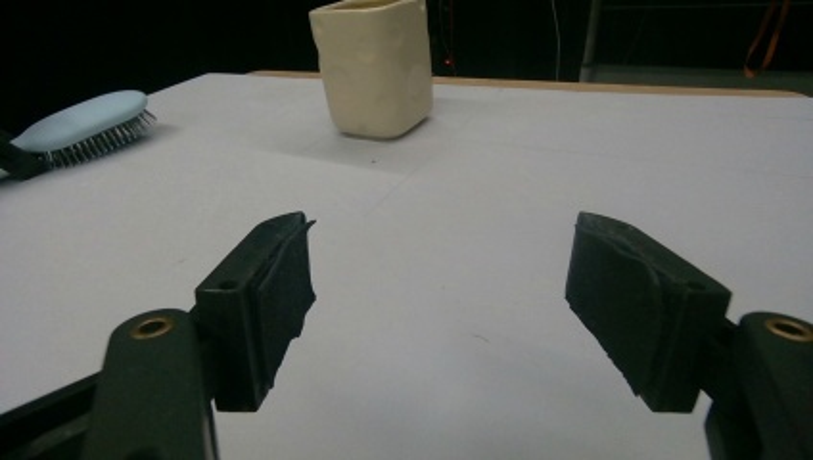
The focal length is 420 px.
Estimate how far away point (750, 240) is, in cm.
21.4
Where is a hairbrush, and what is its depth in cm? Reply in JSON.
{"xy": [81, 119], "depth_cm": 41.6}
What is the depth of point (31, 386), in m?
0.185
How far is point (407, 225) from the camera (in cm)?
26.1
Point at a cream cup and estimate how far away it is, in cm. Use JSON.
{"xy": [374, 66], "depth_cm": 33.1}
